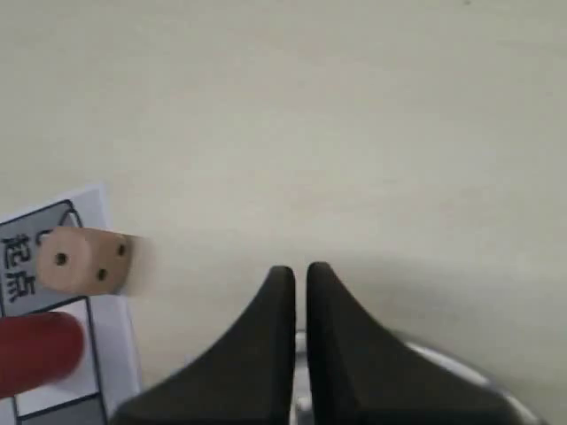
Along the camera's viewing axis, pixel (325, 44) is 9 inches out.
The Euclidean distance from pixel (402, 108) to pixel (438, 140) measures 1 inch.
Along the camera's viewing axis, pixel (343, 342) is 3 inches out.
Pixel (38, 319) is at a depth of 8 inches.
